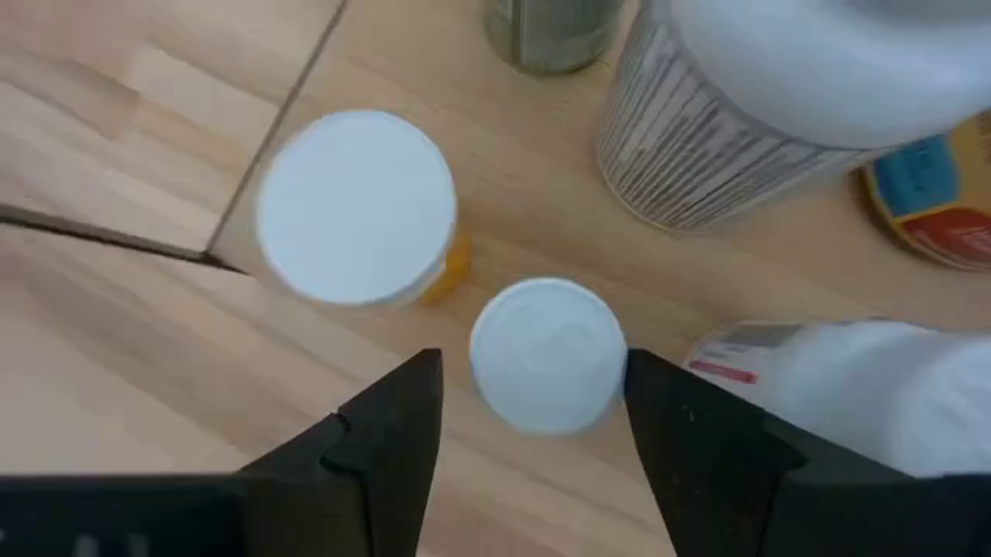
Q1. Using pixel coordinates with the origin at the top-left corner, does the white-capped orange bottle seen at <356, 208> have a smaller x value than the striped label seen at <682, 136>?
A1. Yes

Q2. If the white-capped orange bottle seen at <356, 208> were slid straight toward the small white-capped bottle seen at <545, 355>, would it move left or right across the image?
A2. Right

